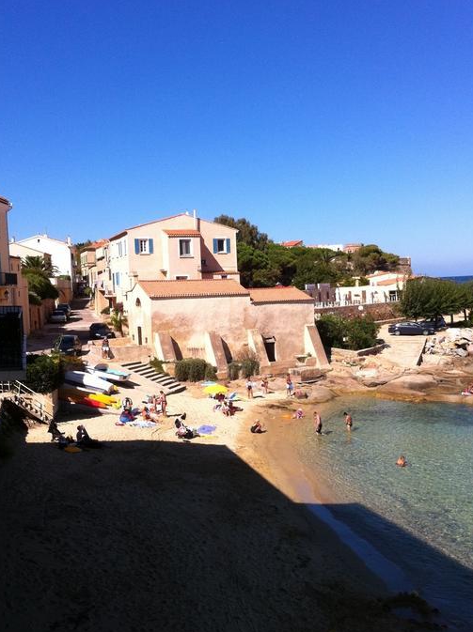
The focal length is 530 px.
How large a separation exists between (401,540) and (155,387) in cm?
1780

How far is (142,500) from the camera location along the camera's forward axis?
1570 cm

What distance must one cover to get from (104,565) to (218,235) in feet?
119

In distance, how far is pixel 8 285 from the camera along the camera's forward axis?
3172cm

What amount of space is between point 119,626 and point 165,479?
7.71 m

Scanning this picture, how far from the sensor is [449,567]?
13.4m

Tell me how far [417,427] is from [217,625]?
17902 mm

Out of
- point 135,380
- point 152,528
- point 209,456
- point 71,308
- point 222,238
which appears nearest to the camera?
point 152,528

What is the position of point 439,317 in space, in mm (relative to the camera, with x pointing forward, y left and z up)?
(49916, -18974, -177)

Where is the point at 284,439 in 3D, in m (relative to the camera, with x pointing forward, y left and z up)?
(24.18, -2.17, -5.59)

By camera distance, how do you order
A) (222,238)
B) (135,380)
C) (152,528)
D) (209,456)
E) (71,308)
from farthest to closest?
(71,308)
(222,238)
(135,380)
(209,456)
(152,528)

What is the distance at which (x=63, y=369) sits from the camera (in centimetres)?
2411

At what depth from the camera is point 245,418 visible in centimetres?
2725

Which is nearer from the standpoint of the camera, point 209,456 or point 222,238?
point 209,456

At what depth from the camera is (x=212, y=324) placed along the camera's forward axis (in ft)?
117

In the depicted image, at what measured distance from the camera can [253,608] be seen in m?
11.3

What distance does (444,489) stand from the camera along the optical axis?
1787cm

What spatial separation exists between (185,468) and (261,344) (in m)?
18.1

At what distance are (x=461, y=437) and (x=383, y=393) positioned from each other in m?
9.43

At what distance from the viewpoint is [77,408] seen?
24781mm

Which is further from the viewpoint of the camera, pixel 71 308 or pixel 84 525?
pixel 71 308

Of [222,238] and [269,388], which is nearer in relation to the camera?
[269,388]

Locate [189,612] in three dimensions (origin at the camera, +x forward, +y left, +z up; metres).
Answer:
(10.82, 0.96, -6.04)
